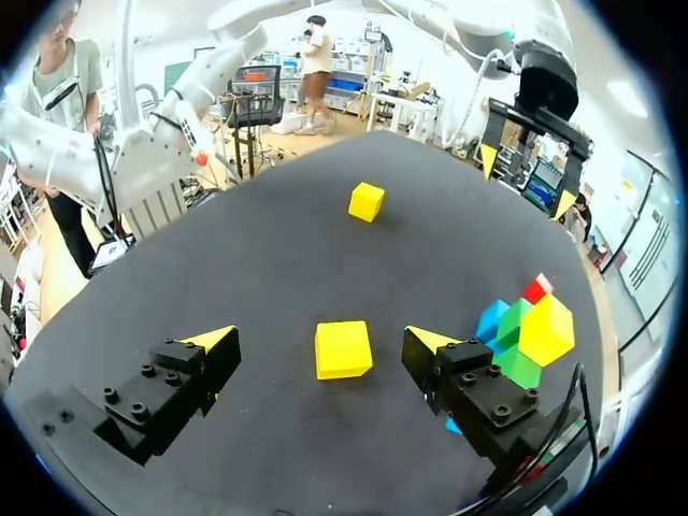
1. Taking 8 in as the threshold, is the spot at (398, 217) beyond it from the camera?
Yes.
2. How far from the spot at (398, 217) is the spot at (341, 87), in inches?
177.6 in.
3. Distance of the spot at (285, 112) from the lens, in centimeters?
275.9 cm.
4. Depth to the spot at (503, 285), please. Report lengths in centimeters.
21.1 cm.
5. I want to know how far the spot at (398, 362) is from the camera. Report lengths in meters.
0.146 m.
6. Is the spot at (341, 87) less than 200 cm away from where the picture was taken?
No.
